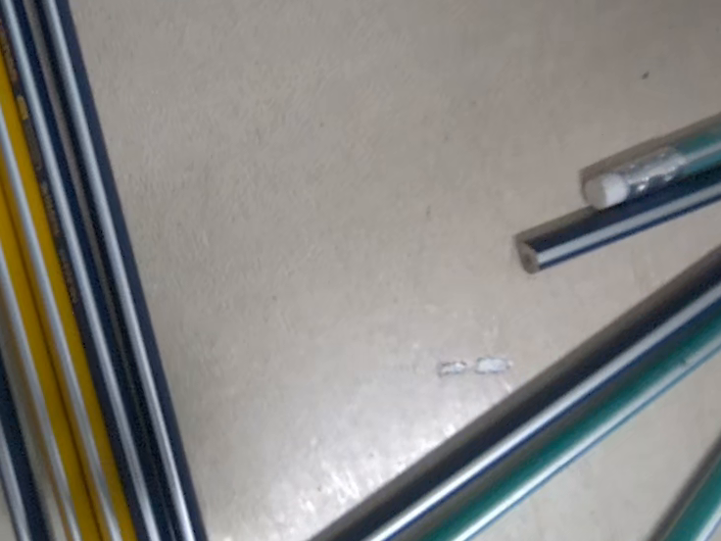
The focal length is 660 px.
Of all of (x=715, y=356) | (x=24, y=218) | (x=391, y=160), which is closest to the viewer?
(x=24, y=218)

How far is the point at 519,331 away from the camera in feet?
0.524

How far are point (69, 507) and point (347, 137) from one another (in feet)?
0.310

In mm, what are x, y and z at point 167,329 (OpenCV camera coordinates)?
(-42, 12, 134)

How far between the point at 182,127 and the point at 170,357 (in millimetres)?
45

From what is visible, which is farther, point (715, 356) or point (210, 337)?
point (715, 356)

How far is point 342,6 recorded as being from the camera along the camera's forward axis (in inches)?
5.61

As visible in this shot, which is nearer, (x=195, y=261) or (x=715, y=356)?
(x=195, y=261)

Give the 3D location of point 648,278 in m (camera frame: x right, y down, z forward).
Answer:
(0.061, 0.002, 0.168)

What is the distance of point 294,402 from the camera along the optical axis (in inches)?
5.68

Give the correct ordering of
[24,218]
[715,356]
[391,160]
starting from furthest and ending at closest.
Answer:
[715,356]
[391,160]
[24,218]

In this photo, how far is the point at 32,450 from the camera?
127 mm

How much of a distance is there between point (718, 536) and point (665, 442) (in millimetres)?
26

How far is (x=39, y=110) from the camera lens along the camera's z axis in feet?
0.399

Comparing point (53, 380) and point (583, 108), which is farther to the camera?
point (583, 108)

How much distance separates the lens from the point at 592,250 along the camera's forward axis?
164 millimetres

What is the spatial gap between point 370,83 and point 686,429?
0.105 meters

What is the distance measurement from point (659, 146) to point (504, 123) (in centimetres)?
3.6

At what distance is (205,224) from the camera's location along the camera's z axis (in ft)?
0.446

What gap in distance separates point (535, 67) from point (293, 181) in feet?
0.191

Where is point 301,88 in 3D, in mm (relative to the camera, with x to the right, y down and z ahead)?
(-14, -36, 141)

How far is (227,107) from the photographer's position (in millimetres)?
136

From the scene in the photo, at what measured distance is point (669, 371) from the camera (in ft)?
0.557
